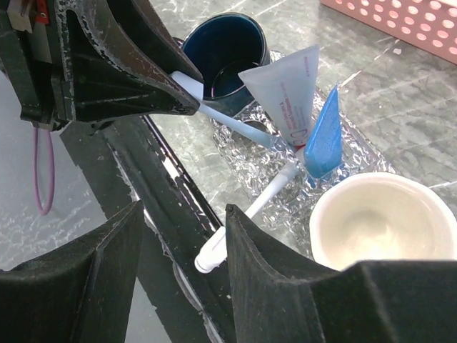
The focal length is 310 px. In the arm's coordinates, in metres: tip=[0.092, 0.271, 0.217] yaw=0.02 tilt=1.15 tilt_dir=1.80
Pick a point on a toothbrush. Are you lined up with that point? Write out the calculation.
Toothbrush: pixel (211, 256)
Where the gripper would land if lowered vertically: (271, 227)
Offset right in the picture ≈ -0.009 m
Offset up in the picture ≈ -0.025 m
Picture right, in the arm's axes = (cos(yaw), sin(yaw)) = (cos(0.02), sin(0.02)) = (1.000, 0.020)
Picture up, in the arm's axes = (-sin(yaw), cos(yaw)) = (-0.020, 1.000)
Move = offset right * picture right + offset up * picture up = -0.009 * (1.000, 0.020) + (-0.025) * (-0.020, 1.000) = (-0.008, -0.025) m
Goal = tip + move = (0.092, 0.271) + (-0.008, -0.025) = (0.084, 0.246) m
Length of the move = sqrt((-0.008)^2 + (-0.025)^2) = 0.026 m
Lined up (within 0.02 m)? 0.026 >= 0.02, so no
